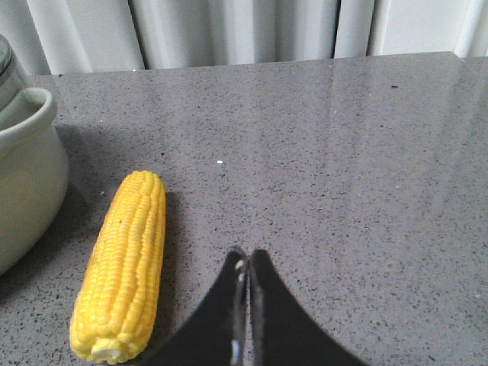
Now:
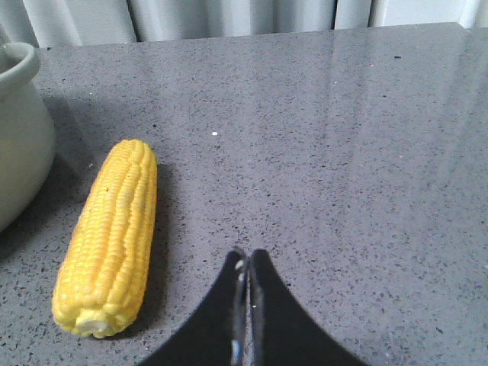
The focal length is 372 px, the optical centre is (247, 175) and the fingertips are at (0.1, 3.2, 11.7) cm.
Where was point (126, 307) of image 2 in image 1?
[138, 336]
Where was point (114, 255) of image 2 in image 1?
[127, 286]
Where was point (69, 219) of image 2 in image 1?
[81, 247]
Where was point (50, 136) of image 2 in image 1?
[65, 167]
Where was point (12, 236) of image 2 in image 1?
[28, 263]
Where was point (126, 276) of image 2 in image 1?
[139, 306]
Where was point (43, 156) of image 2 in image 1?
[57, 188]
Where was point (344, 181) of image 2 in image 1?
[343, 210]
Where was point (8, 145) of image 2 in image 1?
[27, 180]
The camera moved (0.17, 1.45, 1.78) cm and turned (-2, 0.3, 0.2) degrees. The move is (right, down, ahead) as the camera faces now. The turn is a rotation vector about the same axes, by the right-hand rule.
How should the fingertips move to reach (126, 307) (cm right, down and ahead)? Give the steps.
In image 1: (138, 336)
Lens distortion: small
With the camera's turn undone = (138, 336) rotated by (2, -0.3, -0.2) degrees = (138, 321)
Disparity in y = 321 − 307 = 14 px
Pixels from centre = 321 − 175 = 146 px
Depth = (focal length × move down − pixels from centre × move ahead) / disparity = (372 × 1.45 − 146 × 1.78) / 14 = (539.4 − 259.88) / 14 = 279.52 / 14 = 20.0 cm
Right of the camera = (x − centre x) × depth / focal length = (126 − 247) × 20.0 / 372 = -6.5 cm
Down from the camera = (y − centre y) × depth / focal length = (307 − 175) × 20.0 / 372 = 7.1 cm
From the fingertips = (right, down, depth) − fingertips = (-6.5, 7.1, 20.0) − (0.1, 3.2, 11.7) = (-6.6, 3.9, 8.3) cm
If I closed now, would that point be between the fingertips? no
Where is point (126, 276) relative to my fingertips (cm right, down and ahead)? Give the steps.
In image 1: (139, 306)
Lens distortion: small
With the camera's turn undone = (139, 306) rotated by (2, -0.3, -0.2) degrees = (139, 292)
Disparity in y = 292 − 276 = 16 px
Pixels from centre = 292 − 175 = 117 px
Depth = (focal length × move down − pixels from centre × move ahead) / disparity = (372 × 1.45 − 117 × 1.78) / 16 = (539.4 − 208.26) / 16 = 331.14 / 16 = 20.7 cm
Right of the camera = (x − centre x) × depth / focal length = (126 − 247) × 20.7 / 372 = -6.7 cm
Down from the camera = (y − centre y) × depth / focal length = (276 − 175) × 20.7 / 372 = 5.6 cm
From the fingertips = (right, down, depth) − fingertips = (-6.7, 5.6, 20.7) − (0.1, 3.2, 11.7) = (-6.8, 2.4, 9.0) cm
If I closed now, would that point be between the fingertips? no
